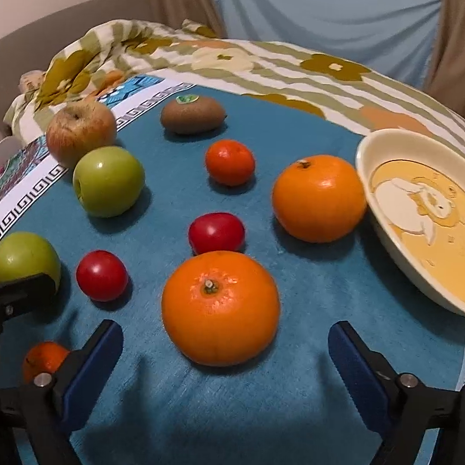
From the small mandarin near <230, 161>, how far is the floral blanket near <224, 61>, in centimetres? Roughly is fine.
91 centimetres
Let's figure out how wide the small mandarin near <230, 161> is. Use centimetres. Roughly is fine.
4 centimetres
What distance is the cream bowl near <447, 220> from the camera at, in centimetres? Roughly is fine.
17 centimetres
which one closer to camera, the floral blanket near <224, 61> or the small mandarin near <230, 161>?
the small mandarin
